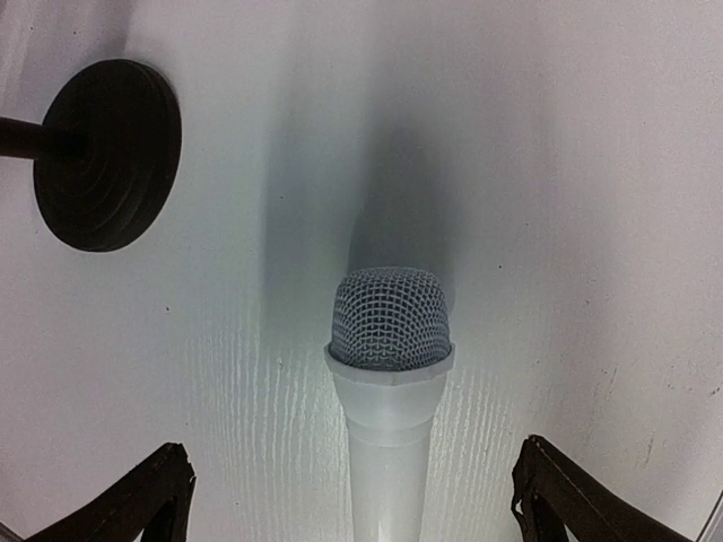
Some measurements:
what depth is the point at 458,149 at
160mm
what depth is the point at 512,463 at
172mm
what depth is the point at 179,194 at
179mm
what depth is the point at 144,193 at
166mm
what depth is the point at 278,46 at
164mm
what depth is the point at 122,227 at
169mm
